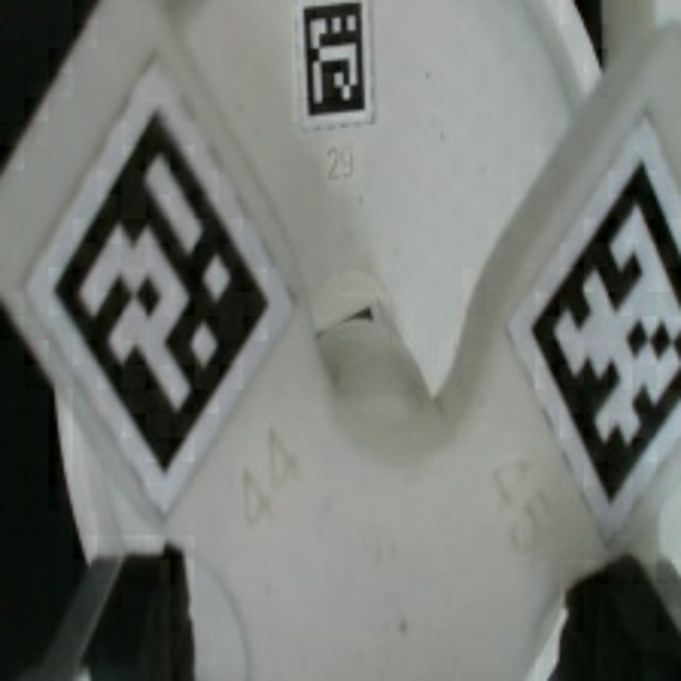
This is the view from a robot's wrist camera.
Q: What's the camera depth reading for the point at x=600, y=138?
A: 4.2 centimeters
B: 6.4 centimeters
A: B
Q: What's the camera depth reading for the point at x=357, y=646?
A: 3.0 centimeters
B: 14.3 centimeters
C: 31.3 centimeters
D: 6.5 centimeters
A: D
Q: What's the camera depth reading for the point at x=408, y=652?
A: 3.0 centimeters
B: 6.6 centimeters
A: B
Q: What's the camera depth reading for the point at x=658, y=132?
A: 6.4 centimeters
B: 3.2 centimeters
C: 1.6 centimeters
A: A
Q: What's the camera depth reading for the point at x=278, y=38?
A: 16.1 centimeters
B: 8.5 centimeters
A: A
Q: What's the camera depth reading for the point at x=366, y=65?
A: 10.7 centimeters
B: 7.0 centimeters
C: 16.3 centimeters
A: C
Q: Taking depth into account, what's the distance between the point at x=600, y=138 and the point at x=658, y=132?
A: 0.8 centimeters
